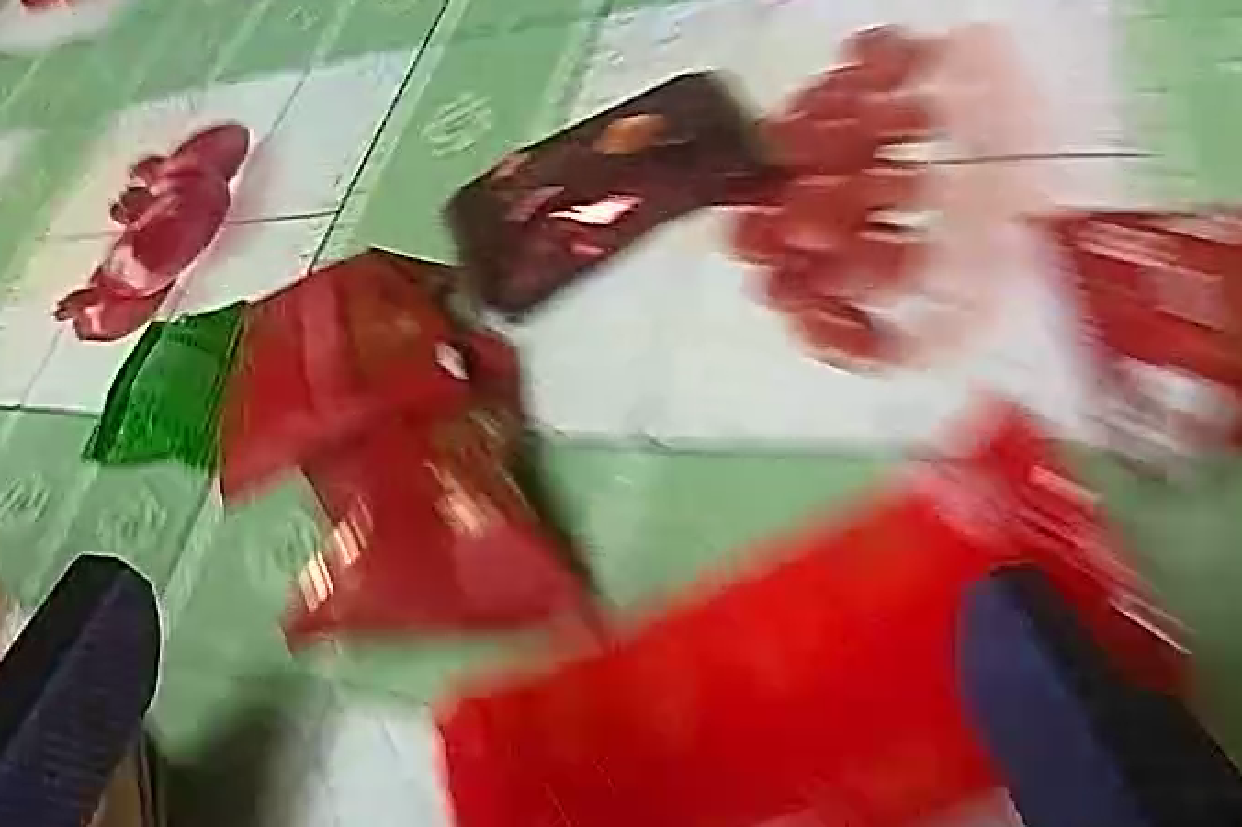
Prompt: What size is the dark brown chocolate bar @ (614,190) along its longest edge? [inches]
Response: 2.9 inches

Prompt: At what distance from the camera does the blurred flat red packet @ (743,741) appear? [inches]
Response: 6.1 inches

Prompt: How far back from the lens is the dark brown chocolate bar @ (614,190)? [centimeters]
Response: 24.3 centimeters

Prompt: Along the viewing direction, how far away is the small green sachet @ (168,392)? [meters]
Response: 0.266 meters

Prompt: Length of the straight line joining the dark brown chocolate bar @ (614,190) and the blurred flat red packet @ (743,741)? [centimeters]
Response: 12.4 centimeters

